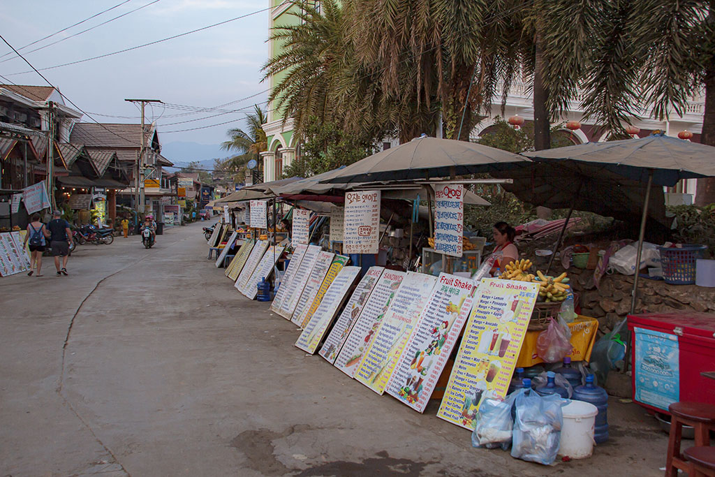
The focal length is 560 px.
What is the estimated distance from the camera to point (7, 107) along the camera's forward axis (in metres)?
27.5

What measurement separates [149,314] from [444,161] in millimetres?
6683

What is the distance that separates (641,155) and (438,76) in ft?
24.9

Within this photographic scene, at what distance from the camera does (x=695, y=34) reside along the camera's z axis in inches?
291

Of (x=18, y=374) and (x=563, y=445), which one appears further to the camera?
(x=18, y=374)

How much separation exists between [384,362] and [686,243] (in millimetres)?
3974

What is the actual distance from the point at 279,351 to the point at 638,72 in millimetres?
7010

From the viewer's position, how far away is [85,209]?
33.7m

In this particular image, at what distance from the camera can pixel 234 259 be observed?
1634 centimetres

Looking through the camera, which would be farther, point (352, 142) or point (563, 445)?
point (352, 142)

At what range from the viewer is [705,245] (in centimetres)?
653

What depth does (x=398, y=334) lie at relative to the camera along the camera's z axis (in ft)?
19.2

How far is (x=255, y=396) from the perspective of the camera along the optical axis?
5648mm

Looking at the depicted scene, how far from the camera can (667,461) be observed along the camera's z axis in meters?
3.71

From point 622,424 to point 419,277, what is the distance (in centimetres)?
233

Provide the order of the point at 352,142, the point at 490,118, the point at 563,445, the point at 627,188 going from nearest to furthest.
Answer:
the point at 563,445
the point at 627,188
the point at 352,142
the point at 490,118

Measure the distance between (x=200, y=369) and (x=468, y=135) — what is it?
9105 millimetres

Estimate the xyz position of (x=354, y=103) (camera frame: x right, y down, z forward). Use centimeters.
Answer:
(-8, -336, 1399)

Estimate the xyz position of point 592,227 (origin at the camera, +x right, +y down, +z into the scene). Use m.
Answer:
(3.60, -0.17, 8.64)

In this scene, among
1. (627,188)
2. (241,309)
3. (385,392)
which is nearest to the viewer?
(385,392)

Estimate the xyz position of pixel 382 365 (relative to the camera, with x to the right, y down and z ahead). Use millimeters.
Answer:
(266, 1325, 5879)

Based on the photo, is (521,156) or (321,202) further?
(321,202)

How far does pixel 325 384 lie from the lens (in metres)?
6.07
